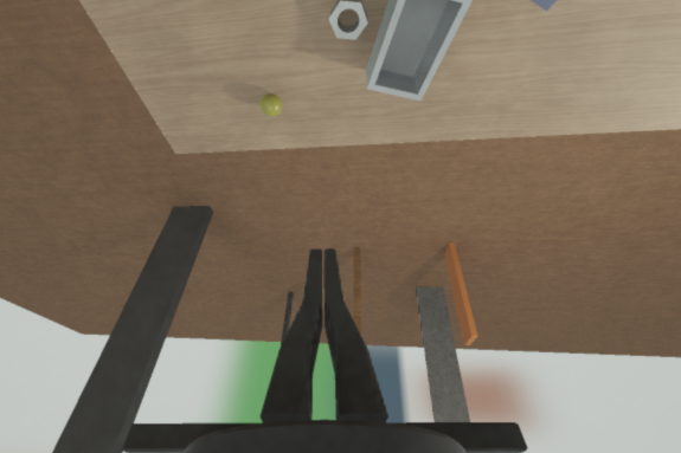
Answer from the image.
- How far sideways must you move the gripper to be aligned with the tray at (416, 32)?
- 9.4 cm to the right.
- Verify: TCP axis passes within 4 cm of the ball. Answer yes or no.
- No.
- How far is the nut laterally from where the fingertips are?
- 3.2 cm to the right.
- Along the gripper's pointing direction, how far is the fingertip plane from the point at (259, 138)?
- 29.6 cm.
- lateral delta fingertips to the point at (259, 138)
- 8.6 cm to the left.
